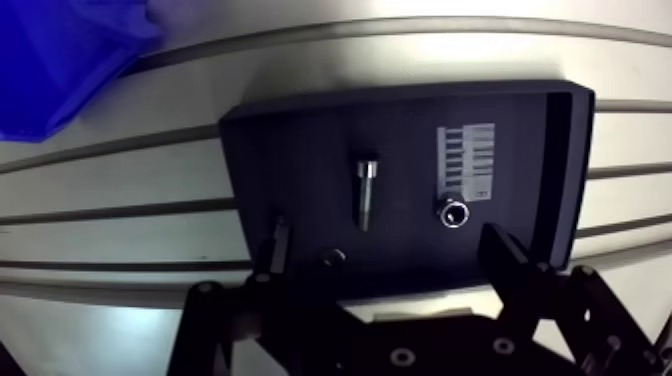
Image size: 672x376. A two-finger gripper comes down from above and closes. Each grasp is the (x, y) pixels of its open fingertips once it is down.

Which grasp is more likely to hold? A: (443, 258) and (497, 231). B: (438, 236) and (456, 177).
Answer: B

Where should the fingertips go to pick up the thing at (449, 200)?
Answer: [[422, 224], [479, 191]]

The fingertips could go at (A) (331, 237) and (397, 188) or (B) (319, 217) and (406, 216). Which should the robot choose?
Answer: B

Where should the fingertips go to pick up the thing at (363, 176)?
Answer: [[338, 192], [390, 191]]

